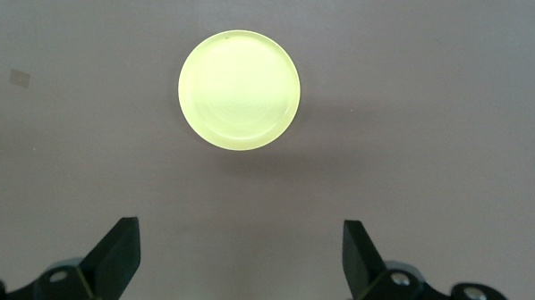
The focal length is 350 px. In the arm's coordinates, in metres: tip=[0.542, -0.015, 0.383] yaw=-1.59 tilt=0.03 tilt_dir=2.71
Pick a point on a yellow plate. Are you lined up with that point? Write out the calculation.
Yellow plate: at (240, 86)
Spot straight below the gripper: (260, 104)
Error right in the picture ≈ -0.032 m
Error up in the picture ≈ 0.029 m
Picture right, in the arm's axes = (cos(yaw), sin(yaw)) = (cos(-1.59), sin(-1.59)) = (-0.019, -1.000)
Picture up, in the arm's axes = (-sin(yaw), cos(yaw)) = (1.000, -0.019)
Move = error right · picture right + error up · picture up = -0.032 · (-0.019, -1.000) + 0.029 · (1.000, -0.019) = (0.030, 0.031) m
Target = tip + move = (0.542, -0.015) + (0.030, 0.031) = (0.572, 0.016) m
Length of the move = √(0.030² + 0.031²) = 0.043 m
Lined up (within 0.02 m)? 0.043 ≥ 0.02, so no
